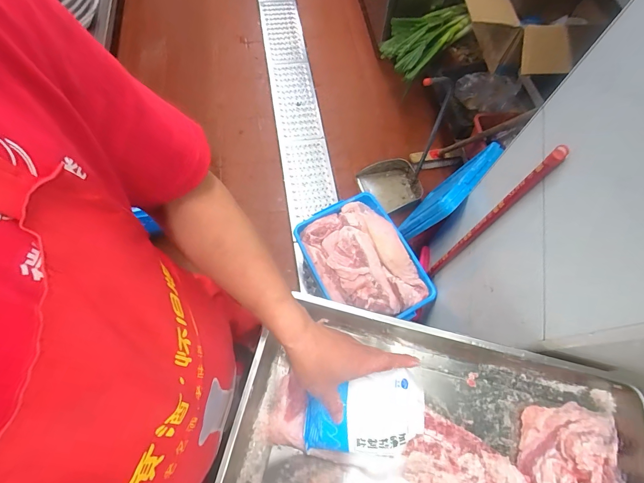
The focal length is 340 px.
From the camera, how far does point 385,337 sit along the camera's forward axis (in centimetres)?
56.0

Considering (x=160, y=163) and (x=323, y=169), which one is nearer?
(x=160, y=163)

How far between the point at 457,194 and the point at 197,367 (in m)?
1.053

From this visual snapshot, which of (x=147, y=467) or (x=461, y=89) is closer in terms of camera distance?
(x=147, y=467)

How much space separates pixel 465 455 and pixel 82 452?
47.4 centimetres

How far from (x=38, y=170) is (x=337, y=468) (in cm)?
50.7

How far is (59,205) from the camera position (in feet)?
0.622

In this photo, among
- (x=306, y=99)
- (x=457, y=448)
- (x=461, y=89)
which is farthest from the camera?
(x=306, y=99)

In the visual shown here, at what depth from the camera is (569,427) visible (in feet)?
1.597

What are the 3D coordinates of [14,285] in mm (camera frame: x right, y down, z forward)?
(-155, 22, 169)

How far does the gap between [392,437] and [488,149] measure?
3.813 feet

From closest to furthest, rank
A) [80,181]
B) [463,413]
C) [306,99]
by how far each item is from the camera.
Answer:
[80,181]
[463,413]
[306,99]

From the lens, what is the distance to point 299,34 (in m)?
2.119

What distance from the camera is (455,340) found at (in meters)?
0.529

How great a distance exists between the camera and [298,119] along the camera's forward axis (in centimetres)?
183.2

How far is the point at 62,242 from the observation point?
19.0cm

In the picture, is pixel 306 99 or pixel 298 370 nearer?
pixel 298 370

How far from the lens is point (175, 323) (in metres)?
0.286

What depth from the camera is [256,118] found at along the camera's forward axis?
6.171 ft

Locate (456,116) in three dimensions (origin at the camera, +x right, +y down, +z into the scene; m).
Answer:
(0.654, -0.612, 1.636)

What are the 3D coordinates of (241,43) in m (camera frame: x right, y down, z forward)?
(-0.506, -1.245, 2.108)

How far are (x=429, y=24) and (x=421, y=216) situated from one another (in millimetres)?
1038

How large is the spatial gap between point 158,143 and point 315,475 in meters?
0.482
